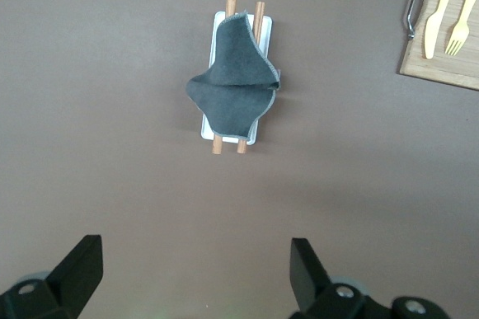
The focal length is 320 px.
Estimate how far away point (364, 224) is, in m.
0.636
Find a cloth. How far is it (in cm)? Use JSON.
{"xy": [234, 93], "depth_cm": 49.3}
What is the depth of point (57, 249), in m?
0.695
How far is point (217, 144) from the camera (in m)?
0.503
